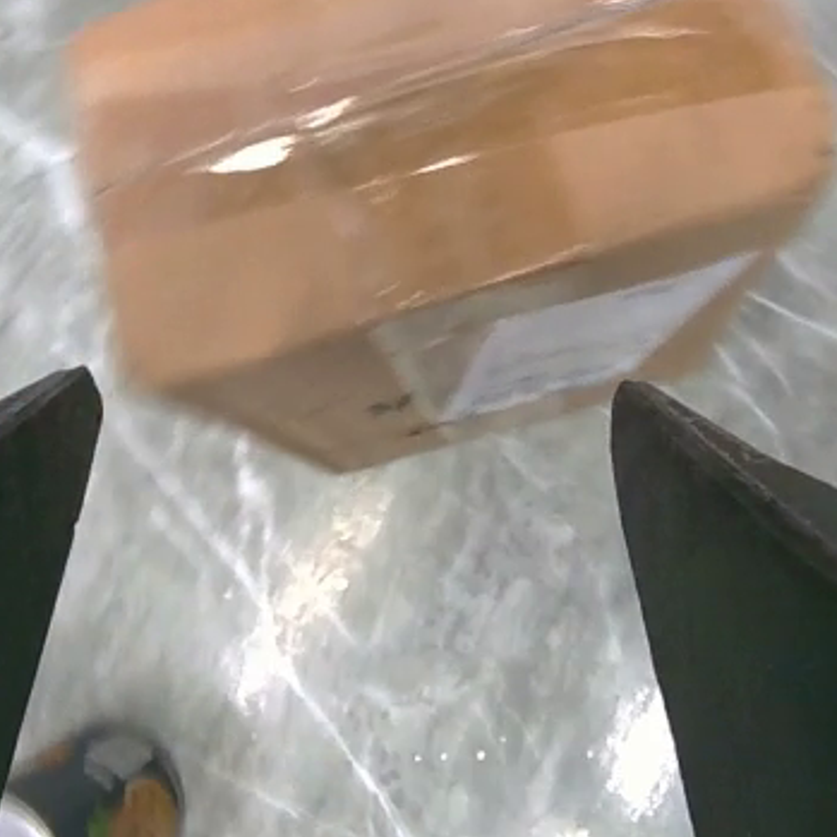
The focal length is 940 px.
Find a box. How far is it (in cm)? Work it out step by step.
Position in the image: (440, 137)
Endpoints: (108, 291), (808, 47)
Size in the image = √((808 - 108)² + (291 - 47)²) = 741 px
Actual size ≈ 16.6 cm
Distance from the camera = focal length · actual size / size in the image = 940 · 16.6 / 741 = 21.1 cm
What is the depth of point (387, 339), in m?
0.219
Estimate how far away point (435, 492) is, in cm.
41.2
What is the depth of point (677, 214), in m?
0.203
